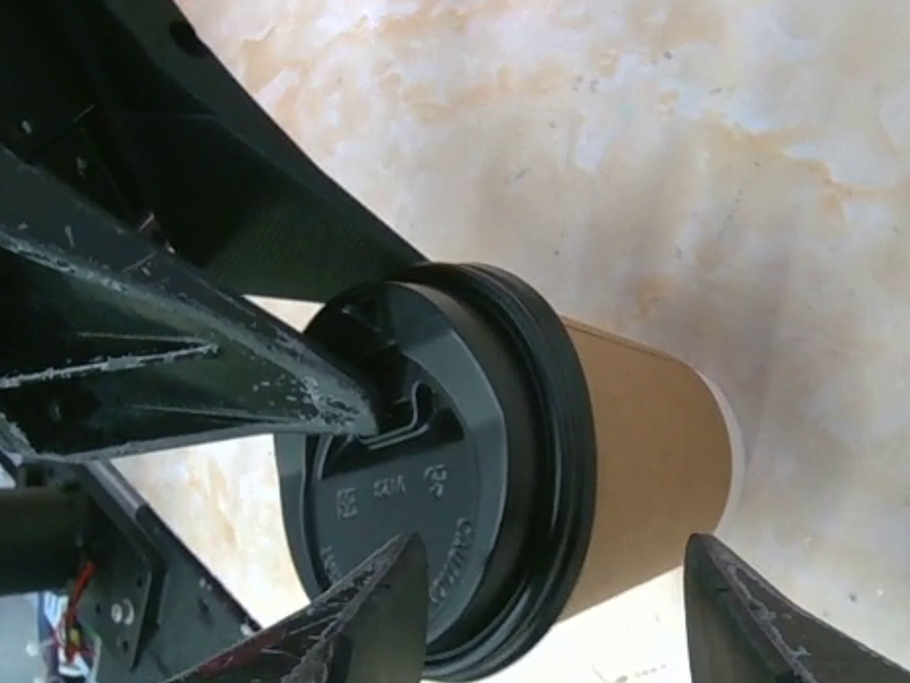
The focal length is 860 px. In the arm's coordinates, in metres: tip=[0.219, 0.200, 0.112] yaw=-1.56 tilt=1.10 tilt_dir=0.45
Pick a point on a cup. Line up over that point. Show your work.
Cup: pixel (639, 457)
Going straight down, the gripper lands at: (805, 532)
Gap right in the picture ≈ -0.009 m
Gap up in the picture ≈ 0.017 m
Picture right, in the arm's axes = (cos(yaw), sin(yaw)) = (cos(-1.56), sin(-1.56)) = (0.011, -1.000)
Picture up, in the arm's axes = (-sin(yaw), cos(yaw)) = (1.000, 0.011)
Move = gap right · picture right + gap up · picture up = -0.009 · (0.011, -1.000) + 0.017 · (1.000, 0.011) = (0.017, 0.009) m
Target = tip + move = (0.219, 0.200) + (0.017, 0.009) = (0.236, 0.209) m
Distance to move = √(0.017² + 0.009²) = 0.019 m
Already lined up (within 0.02 m)? 0.019 < 0.02, so yes
